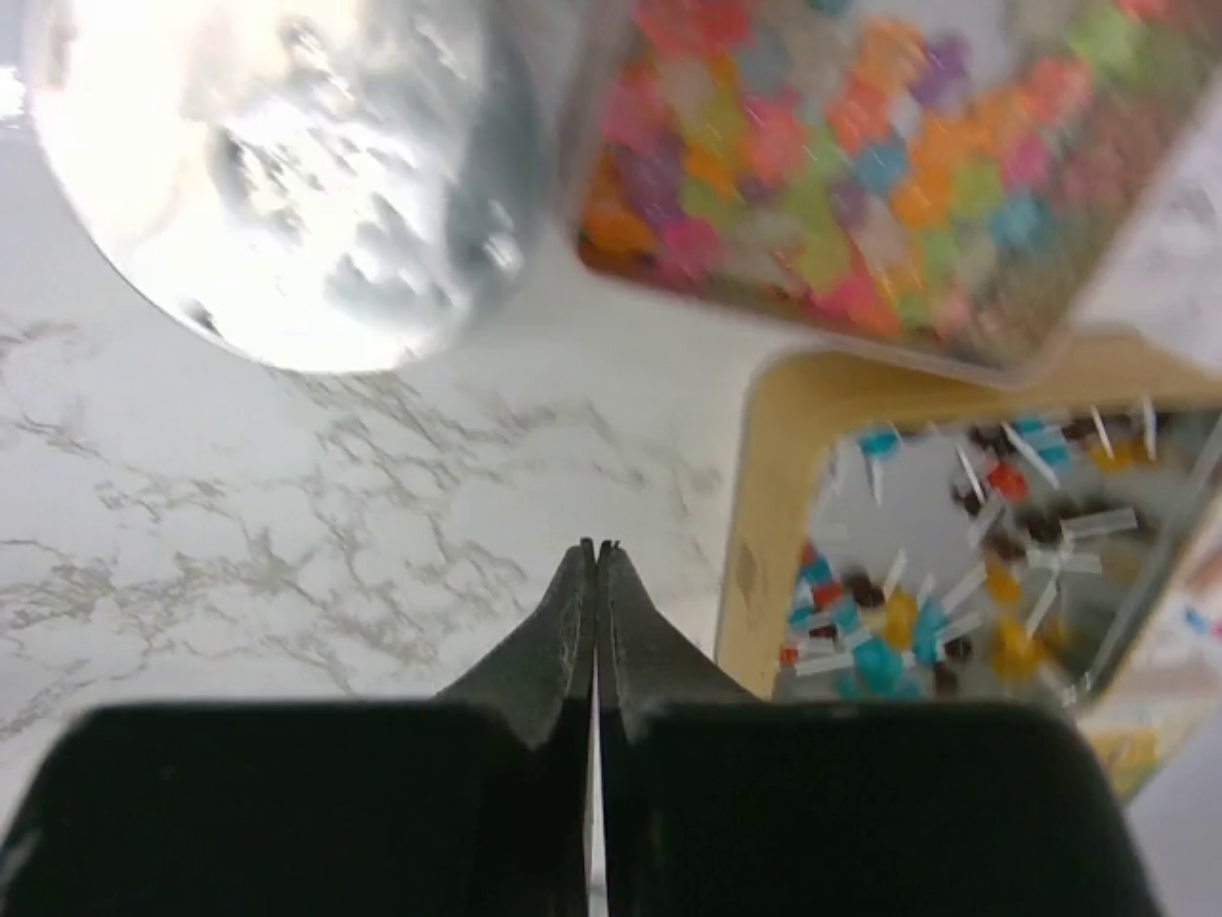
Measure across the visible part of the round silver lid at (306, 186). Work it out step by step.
Actual size ≈ 8.3 cm
Edges: (63, 186), (545, 186)
Size in the image = 545 − 63 = 482 px
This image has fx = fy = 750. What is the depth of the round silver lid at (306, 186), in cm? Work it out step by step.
Depth = focal length × actual size ÷ size in the image = 750 × 8.3 ÷ 482 = 12.9 cm
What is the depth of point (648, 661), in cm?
8.8
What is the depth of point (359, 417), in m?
0.269
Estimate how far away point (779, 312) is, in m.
0.251
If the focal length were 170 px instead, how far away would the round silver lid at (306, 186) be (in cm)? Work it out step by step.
Depth = focal length × actual size ÷ size in the image = 170 × 8.3 ÷ 482 = 2.9 cm
